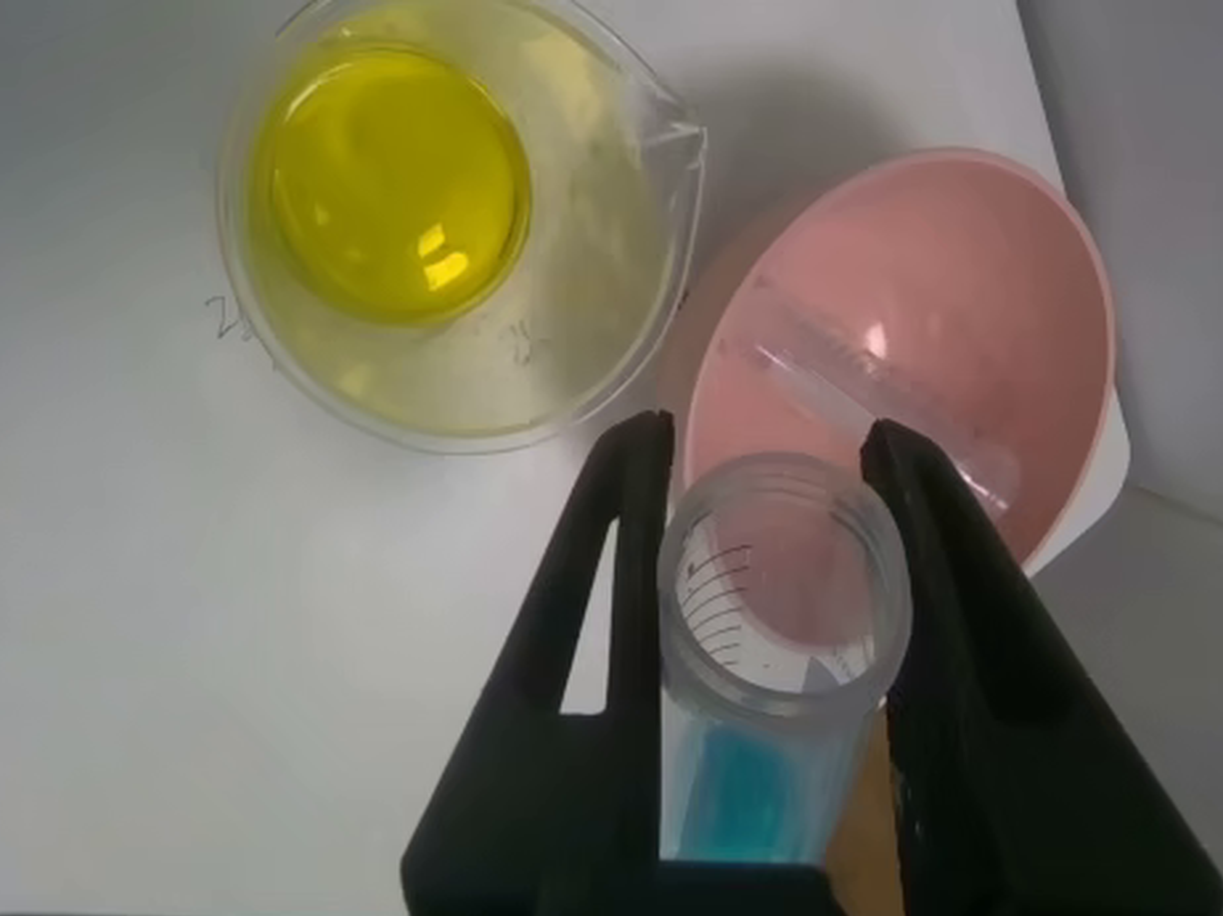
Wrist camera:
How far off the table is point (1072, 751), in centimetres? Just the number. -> 21.6
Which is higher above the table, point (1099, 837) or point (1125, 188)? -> point (1099, 837)
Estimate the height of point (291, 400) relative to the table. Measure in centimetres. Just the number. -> 0.0
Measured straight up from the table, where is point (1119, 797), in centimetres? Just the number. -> 22.1
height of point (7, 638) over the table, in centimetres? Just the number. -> 0.0
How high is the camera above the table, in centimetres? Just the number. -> 25.5
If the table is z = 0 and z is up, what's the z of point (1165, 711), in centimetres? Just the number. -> 3.8
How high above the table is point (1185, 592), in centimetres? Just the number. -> 2.6
